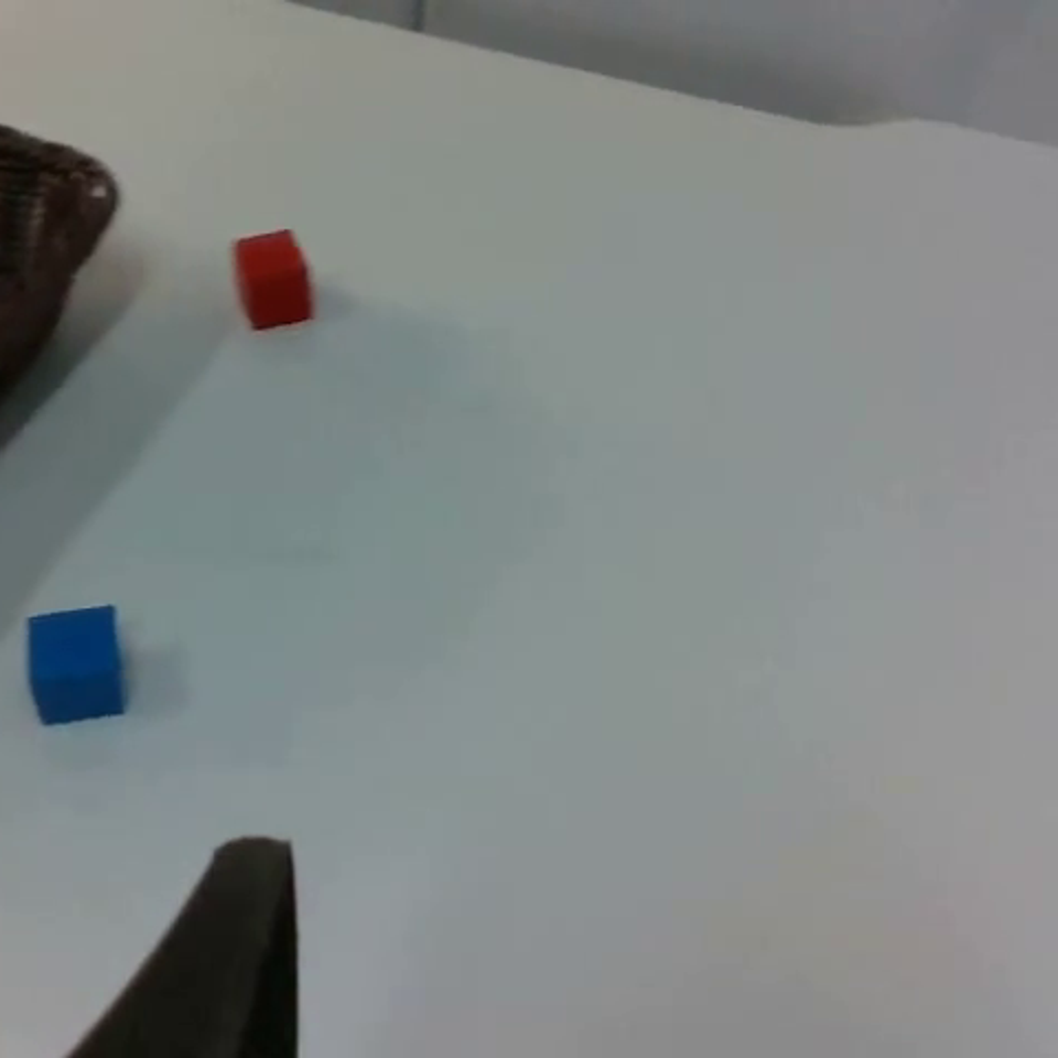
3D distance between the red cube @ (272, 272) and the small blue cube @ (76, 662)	22 centimeters
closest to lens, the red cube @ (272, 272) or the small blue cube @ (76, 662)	the small blue cube
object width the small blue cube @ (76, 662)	3 centimeters
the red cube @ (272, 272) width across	3 centimeters
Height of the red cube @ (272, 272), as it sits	3 centimeters
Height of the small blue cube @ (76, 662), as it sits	3 centimeters
